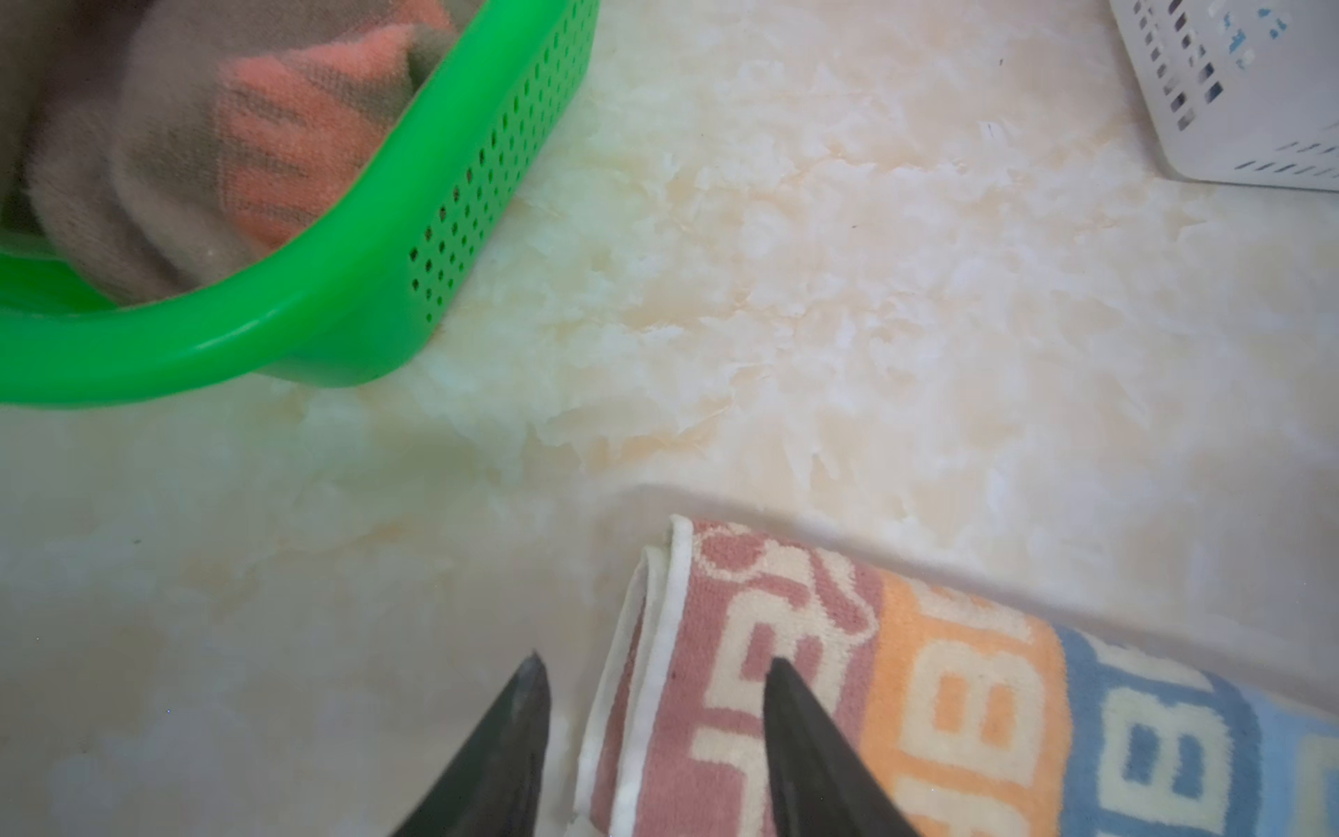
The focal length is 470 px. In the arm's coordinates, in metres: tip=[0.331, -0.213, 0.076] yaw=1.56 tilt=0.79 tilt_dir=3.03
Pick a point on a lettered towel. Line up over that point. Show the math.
Lettered towel: pixel (1020, 727)
Going straight down, the gripper lands at: (632, 650)
Offset right in the image ≈ 0.123 m
Offset up in the image ≈ -0.023 m
Image right, in the arm's axes = (cos(yaw), sin(yaw)) = (cos(1.56), sin(1.56)) = (0.011, 1.000)
Image up, in the arm's axes = (-sin(yaw), cos(yaw)) = (-1.000, 0.011)
Move = offset right · image right + offset up · image up = 0.123 · (0.011, 1.000) + (-0.023) · (-1.000, 0.011) = (0.024, 0.123) m
Target = tip + move = (0.331, -0.213) + (0.024, 0.123) = (0.355, -0.090) m
Distance to move = √(0.024² + 0.123²) = 0.125 m
Lined up before the move (within 0.02 m)? 0.125 ≥ 0.02, so no
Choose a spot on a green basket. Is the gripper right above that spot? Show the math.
Green basket: pixel (328, 312)
Going straight down, the gripper lands at: (632, 650)
Offset right in the image ≈ -0.062 m
Offset up in the image ≈ 0.065 m
Image right, in the arm's axes = (cos(yaw), sin(yaw)) = (cos(1.56), sin(1.56)) = (0.011, 1.000)
Image up, in the arm's axes = (-sin(yaw), cos(yaw)) = (-1.000, 0.011)
Move = offset right · image right + offset up · image up = -0.062 · (0.011, 1.000) + 0.065 · (-1.000, 0.011) = (-0.066, -0.061) m
Target = tip + move = (0.331, -0.213) + (-0.066, -0.061) = (0.265, -0.274) m
Distance to move = √((-0.066)² + (-0.061)²) = 0.090 m
Lined up (within 0.02 m)? 0.090 ≥ 0.02, so no
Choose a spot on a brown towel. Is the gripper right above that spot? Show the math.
Brown towel: pixel (216, 111)
Going straight down, the gripper lands at: (632, 650)
Offset right in the image ≈ -0.106 m
Offset up in the image ≈ 0.123 m
Image right, in the arm's axes = (cos(yaw), sin(yaw)) = (cos(1.56), sin(1.56)) = (0.011, 1.000)
Image up, in the arm's axes = (-sin(yaw), cos(yaw)) = (-1.000, 0.011)
Move = offset right · image right + offset up · image up = -0.106 · (0.011, 1.000) + 0.123 · (-1.000, 0.011) = (-0.124, -0.105) m
Target = tip + move = (0.331, -0.213) + (-0.124, -0.105) = (0.207, -0.318) m
Distance to move = √((-0.124)² + (-0.105)²) = 0.162 m
Lined up (within 0.02 m)? 0.162 ≥ 0.02, so no
